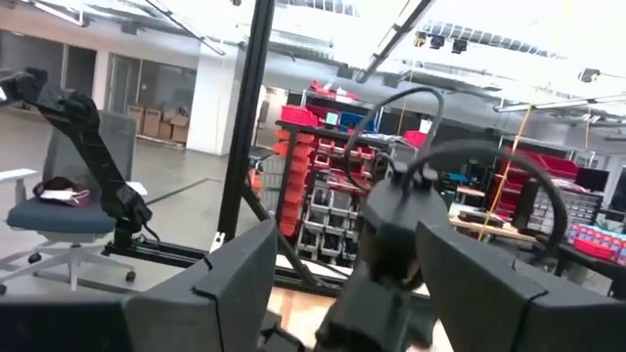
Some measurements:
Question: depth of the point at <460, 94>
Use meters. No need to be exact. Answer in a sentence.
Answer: The distance from the camera to the point at <460, 94> is 4.7m.

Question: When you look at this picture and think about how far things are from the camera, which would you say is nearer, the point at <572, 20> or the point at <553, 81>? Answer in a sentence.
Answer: Of the point at <572, 20> and the point at <553, 81>, the one in front from the camera's view is the point at <572, 20>.

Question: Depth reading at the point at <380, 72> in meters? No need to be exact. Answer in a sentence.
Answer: From the viewpoint of this photo, the point at <380, 72> is 4.8m away.

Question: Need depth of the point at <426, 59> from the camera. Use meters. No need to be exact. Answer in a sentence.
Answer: From the viewpoint of this photo, the point at <426, 59> is 4.4m away.

